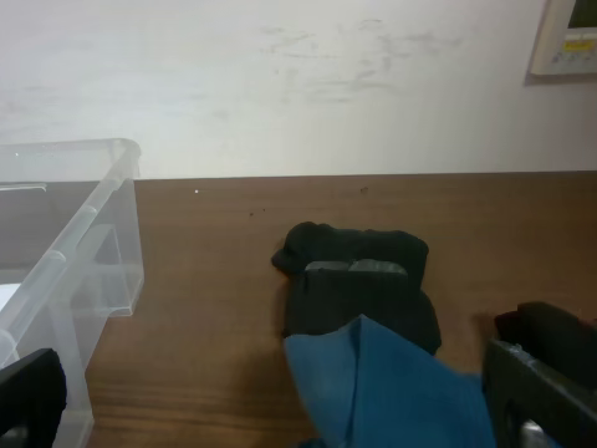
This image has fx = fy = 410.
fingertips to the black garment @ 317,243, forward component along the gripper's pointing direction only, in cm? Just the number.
28.7
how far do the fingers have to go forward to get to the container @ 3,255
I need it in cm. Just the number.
30.7
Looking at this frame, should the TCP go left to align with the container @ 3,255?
yes
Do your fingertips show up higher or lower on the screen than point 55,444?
higher
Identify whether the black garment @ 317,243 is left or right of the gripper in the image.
right
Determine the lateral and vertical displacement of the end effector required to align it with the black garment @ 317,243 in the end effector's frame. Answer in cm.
6.0 to the right / 11.5 down
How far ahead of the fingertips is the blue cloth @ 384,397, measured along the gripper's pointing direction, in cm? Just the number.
7.4
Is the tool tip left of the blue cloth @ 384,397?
yes
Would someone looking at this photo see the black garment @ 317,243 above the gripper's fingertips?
yes
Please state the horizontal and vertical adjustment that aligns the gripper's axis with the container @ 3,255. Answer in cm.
27.6 to the left / 14.2 down
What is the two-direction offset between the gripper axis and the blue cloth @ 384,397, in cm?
6.4 to the right / 9.1 down
